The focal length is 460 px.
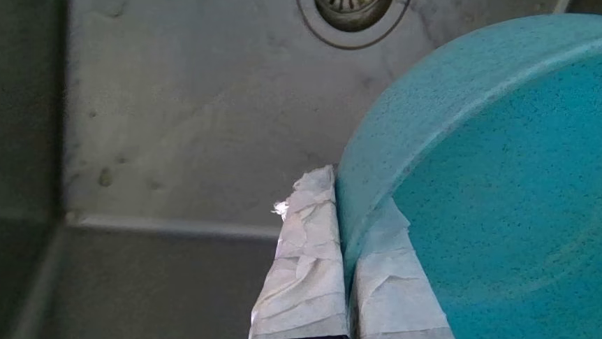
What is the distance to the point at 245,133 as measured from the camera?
1.435 ft

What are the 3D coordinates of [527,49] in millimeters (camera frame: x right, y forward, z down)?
(45, 94, -24)

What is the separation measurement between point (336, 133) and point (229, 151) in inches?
4.32

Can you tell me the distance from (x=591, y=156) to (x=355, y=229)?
9.8 centimetres

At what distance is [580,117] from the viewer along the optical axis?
14.2 centimetres

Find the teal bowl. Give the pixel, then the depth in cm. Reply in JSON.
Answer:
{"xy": [549, 228], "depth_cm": 15.7}

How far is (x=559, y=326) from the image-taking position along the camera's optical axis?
14.7cm

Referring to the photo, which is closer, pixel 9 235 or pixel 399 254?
pixel 399 254

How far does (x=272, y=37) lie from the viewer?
0.41 meters

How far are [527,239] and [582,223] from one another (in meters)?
0.02

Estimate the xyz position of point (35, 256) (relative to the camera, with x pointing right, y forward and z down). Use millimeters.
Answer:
(-200, 334, 66)

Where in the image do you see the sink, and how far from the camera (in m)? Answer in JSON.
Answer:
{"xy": [208, 108], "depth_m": 0.418}

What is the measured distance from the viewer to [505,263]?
0.16 meters

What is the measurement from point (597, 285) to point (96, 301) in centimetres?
33.2

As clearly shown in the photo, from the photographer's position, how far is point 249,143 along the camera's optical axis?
44.2 centimetres

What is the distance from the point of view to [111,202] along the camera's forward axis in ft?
1.38

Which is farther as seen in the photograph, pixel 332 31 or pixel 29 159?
pixel 332 31

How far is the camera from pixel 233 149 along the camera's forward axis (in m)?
0.44

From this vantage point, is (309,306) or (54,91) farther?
(54,91)
